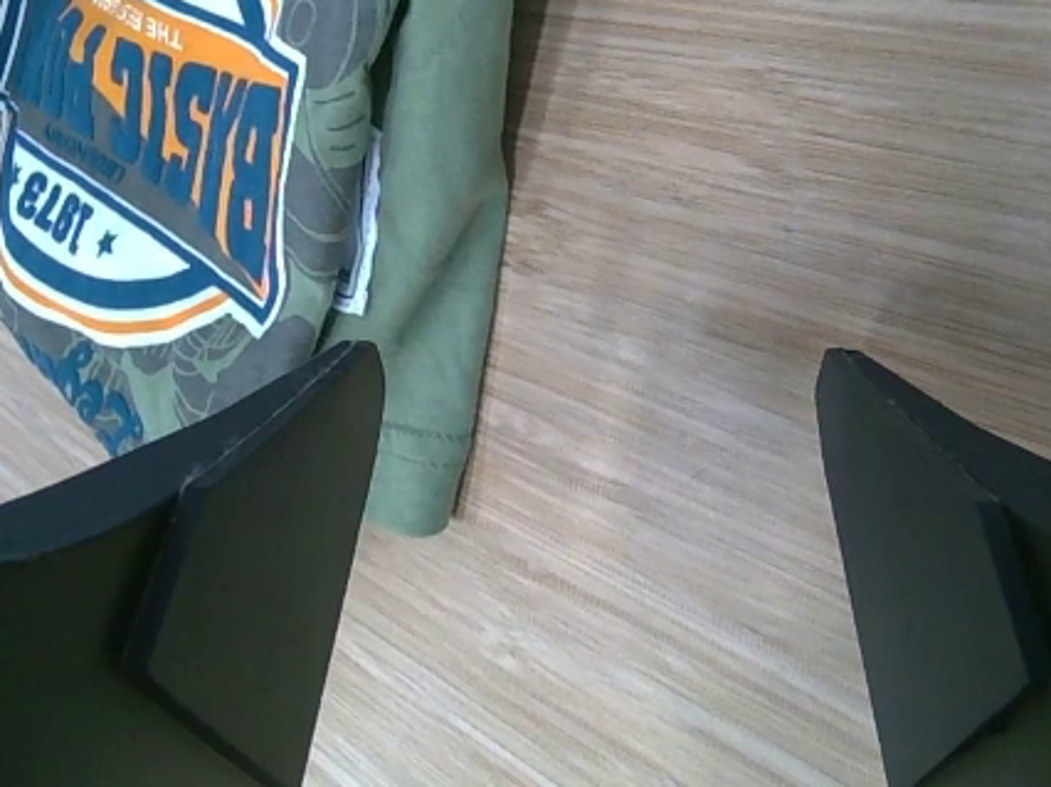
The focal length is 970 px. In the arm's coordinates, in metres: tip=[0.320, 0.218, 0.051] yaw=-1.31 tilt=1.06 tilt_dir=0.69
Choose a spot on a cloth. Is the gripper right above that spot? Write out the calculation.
Cloth: pixel (198, 50)
Spot straight below the gripper: (713, 363)
Error right in the image ≈ -0.114 m
Error up in the image ≈ 0.068 m
Image right, in the arm's axes = (cos(yaw), sin(yaw)) = (cos(-1.31), sin(-1.31)) = (0.258, -0.966)
Image up, in the arm's axes = (-sin(yaw), cos(yaw)) = (0.966, 0.258)
Move = error right * image right + error up * image up = -0.114 * (0.258, -0.966) + 0.068 * (0.966, 0.258) = (0.036, 0.128) m
Goal = tip + move = (0.320, 0.218) + (0.036, 0.128) = (0.356, 0.346) m
Distance to move = sqrt(0.036^2 + 0.128^2) = 0.133 m
Lined up (within 0.02 m)? 0.133 >= 0.02, so no
